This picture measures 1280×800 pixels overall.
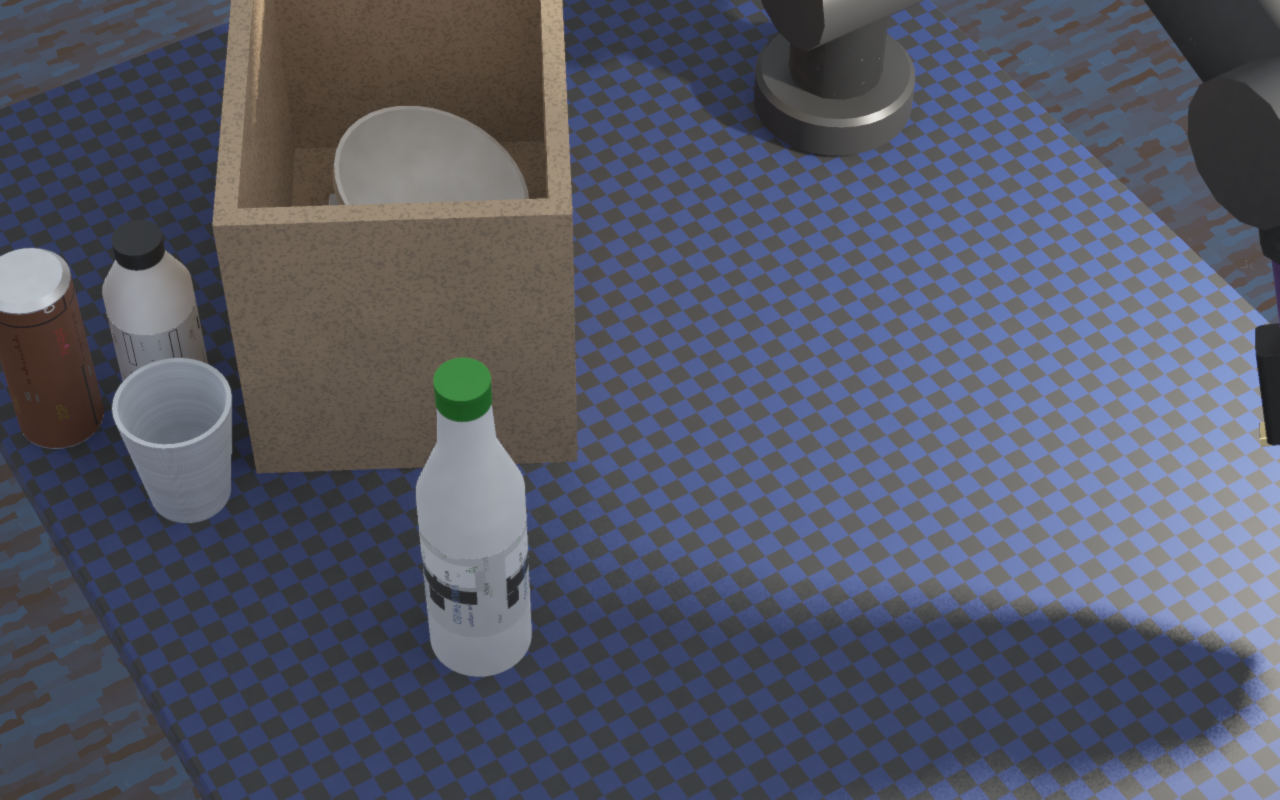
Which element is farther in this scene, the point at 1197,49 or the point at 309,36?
the point at 309,36

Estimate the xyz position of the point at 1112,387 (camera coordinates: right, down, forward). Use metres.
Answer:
(0.304, -0.008, 1.586)

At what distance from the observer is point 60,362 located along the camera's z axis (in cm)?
148.8

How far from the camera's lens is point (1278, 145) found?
125.7 cm

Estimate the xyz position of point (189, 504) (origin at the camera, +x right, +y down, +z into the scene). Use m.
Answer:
(-0.273, 0.063, 1.493)

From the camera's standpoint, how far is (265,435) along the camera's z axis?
1.509 metres

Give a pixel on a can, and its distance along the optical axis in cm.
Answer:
(46, 351), 147.5 cm

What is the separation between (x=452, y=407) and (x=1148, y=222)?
614 mm

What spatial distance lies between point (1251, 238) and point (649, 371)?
1.410 meters

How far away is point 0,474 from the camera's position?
257.7cm

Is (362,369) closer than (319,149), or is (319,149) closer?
(362,369)

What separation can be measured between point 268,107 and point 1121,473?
22.97 inches

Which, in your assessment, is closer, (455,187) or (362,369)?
(362,369)

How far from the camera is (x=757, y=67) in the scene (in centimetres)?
173.4

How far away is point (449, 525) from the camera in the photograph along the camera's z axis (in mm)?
1333

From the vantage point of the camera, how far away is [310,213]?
137.5 centimetres

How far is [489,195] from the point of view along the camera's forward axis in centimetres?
166.8

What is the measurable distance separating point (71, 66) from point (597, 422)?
1622 millimetres
